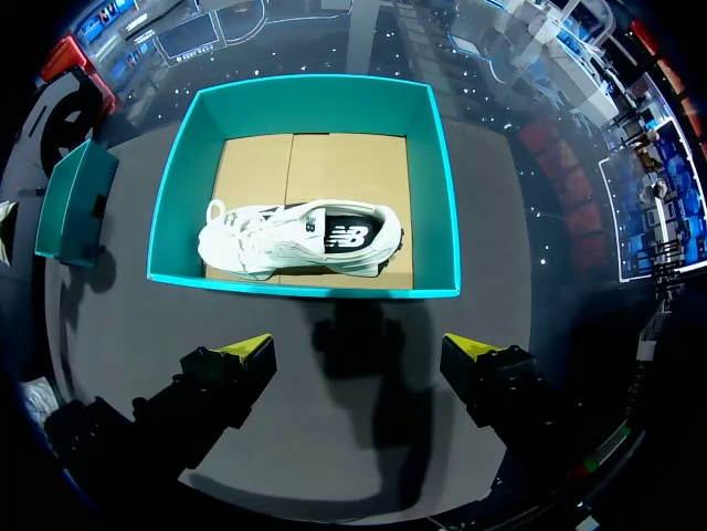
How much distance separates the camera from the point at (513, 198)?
approx. 42.1 cm
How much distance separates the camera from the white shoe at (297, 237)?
approx. 25.7 cm
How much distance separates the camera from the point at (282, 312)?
approx. 34.5 cm
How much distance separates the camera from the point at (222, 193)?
approx. 35.8 cm
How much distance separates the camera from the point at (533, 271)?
approx. 39.9 cm
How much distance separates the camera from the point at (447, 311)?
approx. 36.8 cm
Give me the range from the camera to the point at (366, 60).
approx. 45.0 cm
